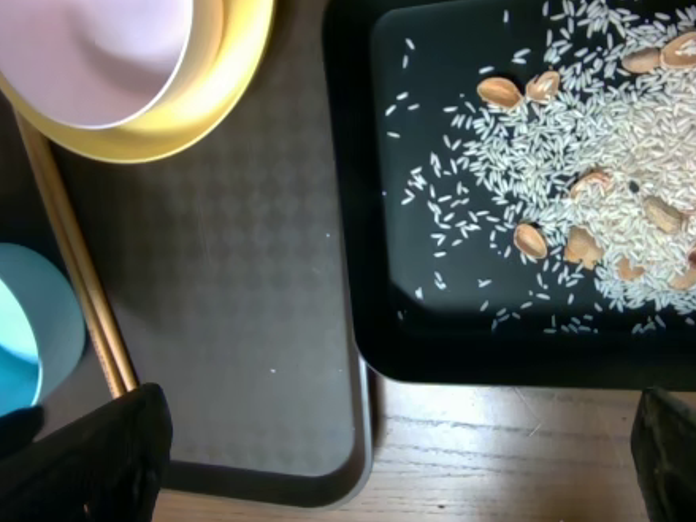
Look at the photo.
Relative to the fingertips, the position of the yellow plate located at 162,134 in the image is higher.
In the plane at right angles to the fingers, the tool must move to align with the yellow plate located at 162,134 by 126 mm to the left and 10 mm up.
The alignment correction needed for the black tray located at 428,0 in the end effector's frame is 15 mm to the right and 75 mm up.
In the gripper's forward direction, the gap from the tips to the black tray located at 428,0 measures 195 mm.
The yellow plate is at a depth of 275 mm.
